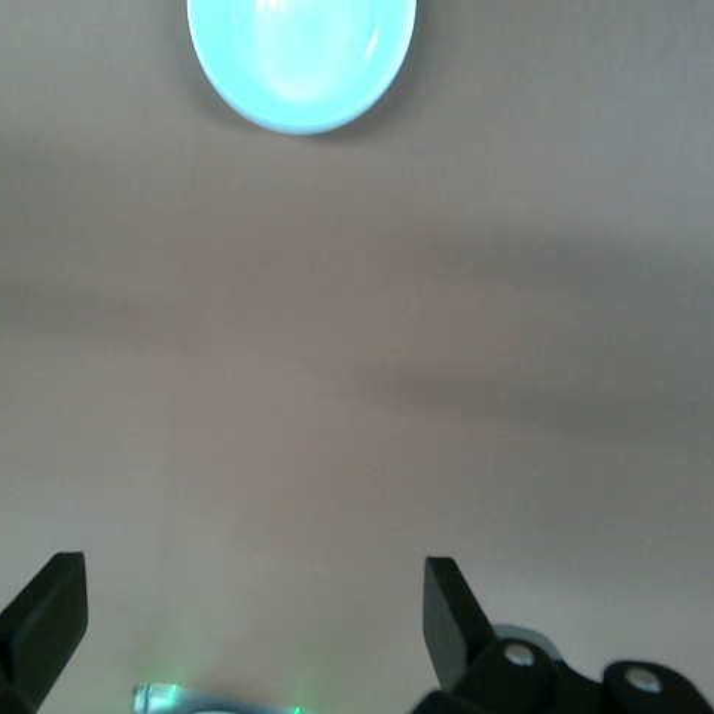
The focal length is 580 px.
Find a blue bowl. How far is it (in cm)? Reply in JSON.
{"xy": [302, 61], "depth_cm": 34.5}
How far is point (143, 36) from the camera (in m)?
0.350
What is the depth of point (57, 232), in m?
0.406
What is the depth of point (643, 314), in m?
0.398
